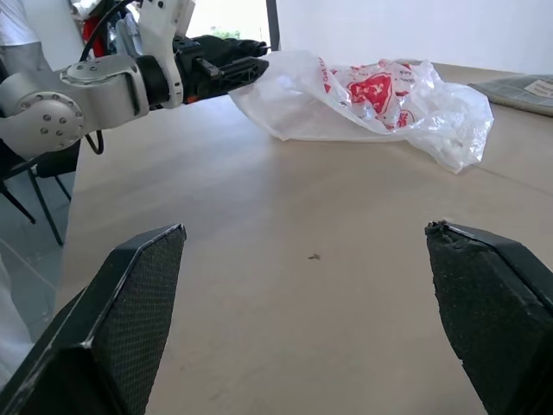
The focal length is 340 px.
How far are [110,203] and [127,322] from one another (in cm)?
31.9

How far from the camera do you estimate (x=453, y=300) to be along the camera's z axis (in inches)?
3.30

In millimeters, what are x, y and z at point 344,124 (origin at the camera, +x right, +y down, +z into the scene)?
(85, -98, 402)

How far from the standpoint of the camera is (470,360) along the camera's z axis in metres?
0.076

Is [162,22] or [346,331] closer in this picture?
[346,331]

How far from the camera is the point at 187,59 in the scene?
12.59 inches

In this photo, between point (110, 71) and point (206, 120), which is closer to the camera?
point (110, 71)

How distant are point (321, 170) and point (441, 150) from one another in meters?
0.117

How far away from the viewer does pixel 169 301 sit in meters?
0.087

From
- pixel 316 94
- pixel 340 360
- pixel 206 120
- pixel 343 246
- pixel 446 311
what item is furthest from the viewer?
pixel 206 120

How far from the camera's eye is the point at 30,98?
0.829ft

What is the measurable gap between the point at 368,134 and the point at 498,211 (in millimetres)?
161

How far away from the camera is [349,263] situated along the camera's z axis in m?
0.230

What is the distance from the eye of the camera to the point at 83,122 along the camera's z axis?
28.3 cm

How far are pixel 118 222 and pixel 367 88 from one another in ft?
1.188

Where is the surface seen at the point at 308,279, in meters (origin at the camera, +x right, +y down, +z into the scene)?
(0.024, 0.047, 0.223)

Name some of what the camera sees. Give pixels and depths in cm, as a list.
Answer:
- bag (381, 96): 45.0 cm

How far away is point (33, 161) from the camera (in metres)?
0.286
